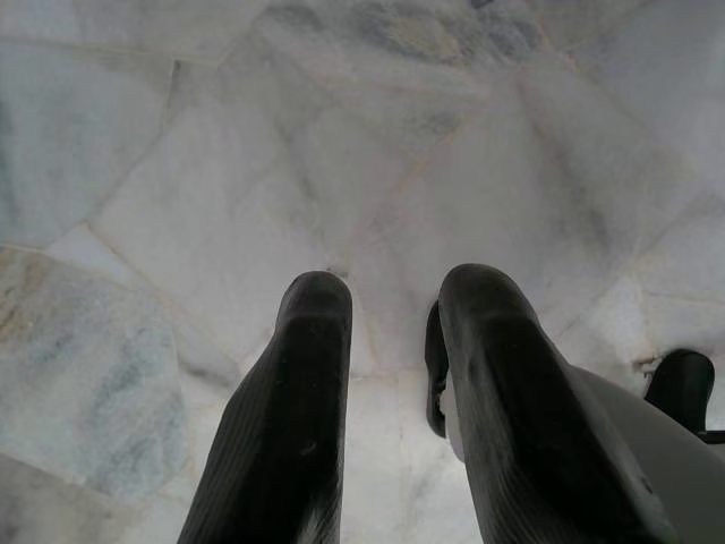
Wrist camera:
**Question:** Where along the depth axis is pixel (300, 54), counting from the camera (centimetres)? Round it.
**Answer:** Pixel (300, 54) sits about 65 cm away.

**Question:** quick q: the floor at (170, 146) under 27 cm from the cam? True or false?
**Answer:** false

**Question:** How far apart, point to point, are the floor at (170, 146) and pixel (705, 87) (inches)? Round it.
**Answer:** Somewhere around 29 in.

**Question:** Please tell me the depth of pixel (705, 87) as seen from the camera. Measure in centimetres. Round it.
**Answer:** I'd estimate 62 cm.

